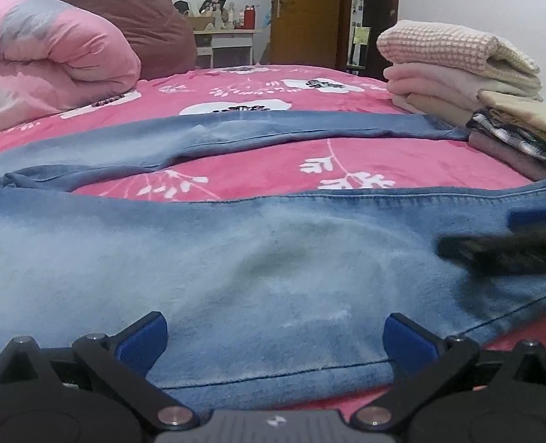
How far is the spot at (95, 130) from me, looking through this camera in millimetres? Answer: about 429 millimetres
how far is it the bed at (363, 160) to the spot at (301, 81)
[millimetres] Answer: about 638 millimetres
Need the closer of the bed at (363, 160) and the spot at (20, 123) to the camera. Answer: the bed at (363, 160)
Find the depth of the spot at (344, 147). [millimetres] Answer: about 392 millimetres
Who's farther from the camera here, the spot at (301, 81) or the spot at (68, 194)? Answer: the spot at (301, 81)
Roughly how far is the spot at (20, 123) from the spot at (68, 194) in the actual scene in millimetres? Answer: about 579 millimetres
